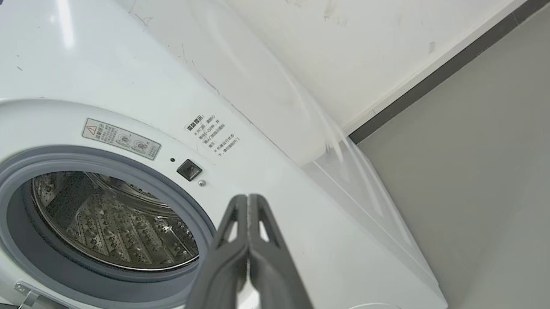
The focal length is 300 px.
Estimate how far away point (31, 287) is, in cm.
50.9
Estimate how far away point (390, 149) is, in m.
0.828
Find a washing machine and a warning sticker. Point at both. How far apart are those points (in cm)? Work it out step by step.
Washing machine: at (88, 106), depth ≈ 30.4 cm
Warning sticker: at (99, 131), depth ≈ 32.2 cm
Difference across the image ≈ 2.3 cm
Depth difference = 32.2 - 30.4 = 1.8 cm
Total distance = √(difference across the image² + depth difference²) = √(2.3² + 1.8²) = 2.9 cm
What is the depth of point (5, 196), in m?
0.386
